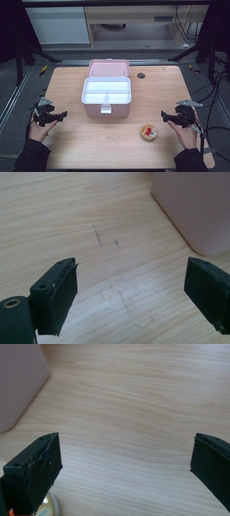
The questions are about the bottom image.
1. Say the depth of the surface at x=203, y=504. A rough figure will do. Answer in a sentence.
The surface at x=203, y=504 appears at a camera distance of 7 in.
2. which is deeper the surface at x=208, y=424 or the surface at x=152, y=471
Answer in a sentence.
Of the pair the surface at x=208, y=424 and the surface at x=152, y=471, the one farther out is the surface at x=208, y=424.
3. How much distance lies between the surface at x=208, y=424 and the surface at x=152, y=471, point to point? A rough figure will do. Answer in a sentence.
The surface at x=208, y=424 and the surface at x=152, y=471 are 4 in apart.
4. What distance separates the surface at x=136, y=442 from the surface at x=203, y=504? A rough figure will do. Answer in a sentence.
The distance separating the surface at x=136, y=442 and the surface at x=203, y=504 is roughly 4 in.
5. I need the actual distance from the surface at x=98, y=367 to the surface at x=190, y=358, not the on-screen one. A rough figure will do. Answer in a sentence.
The real-world distance between the surface at x=98, y=367 and the surface at x=190, y=358 is approximately 7 in.
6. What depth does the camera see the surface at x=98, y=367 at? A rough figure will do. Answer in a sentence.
The depth of the surface at x=98, y=367 is 12 in.
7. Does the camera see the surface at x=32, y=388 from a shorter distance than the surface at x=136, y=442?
no
